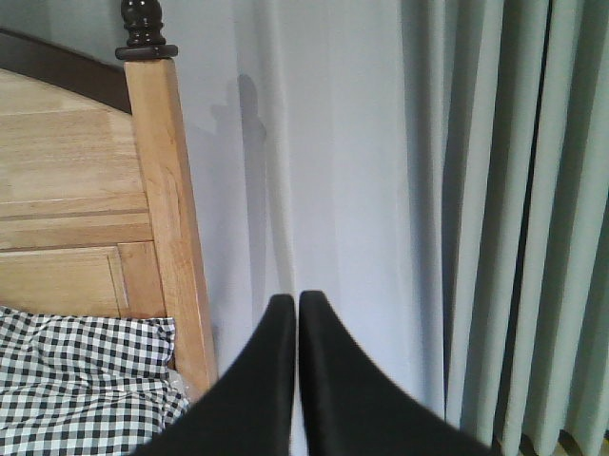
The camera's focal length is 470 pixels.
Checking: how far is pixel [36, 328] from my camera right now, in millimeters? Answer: about 811 mm
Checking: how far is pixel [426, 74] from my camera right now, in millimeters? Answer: about 895 mm
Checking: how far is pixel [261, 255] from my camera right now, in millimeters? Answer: about 927 mm
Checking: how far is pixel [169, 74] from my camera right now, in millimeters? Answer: about 726 mm
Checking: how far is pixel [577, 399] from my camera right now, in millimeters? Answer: about 1176 mm
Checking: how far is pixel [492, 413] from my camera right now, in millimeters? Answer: about 1135 mm
